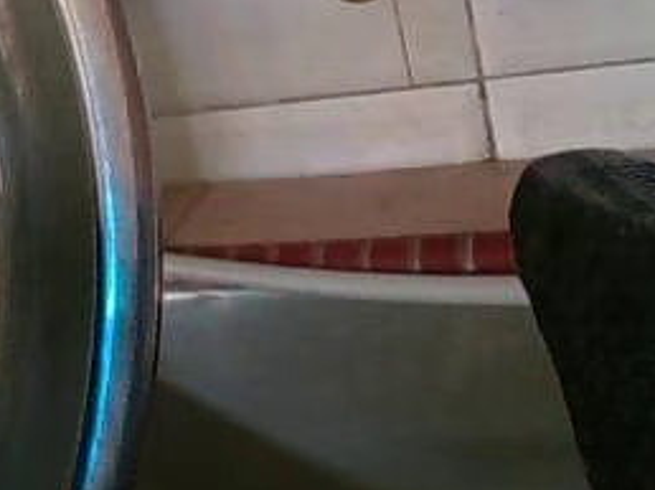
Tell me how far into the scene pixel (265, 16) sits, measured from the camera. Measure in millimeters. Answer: Pixel (265, 16) appears at a camera distance of 450mm.
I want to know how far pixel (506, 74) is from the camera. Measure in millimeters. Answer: The z-distance from the camera to pixel (506, 74) is 439mm.
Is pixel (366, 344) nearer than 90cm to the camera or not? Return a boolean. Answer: true
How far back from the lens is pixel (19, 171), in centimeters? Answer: Seen from the camera, pixel (19, 171) lies at a depth of 10.4cm.
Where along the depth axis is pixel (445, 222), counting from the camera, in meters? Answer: Relative to the camera, pixel (445, 222) sits at a depth of 0.419m.
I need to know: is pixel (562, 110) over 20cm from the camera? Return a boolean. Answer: true
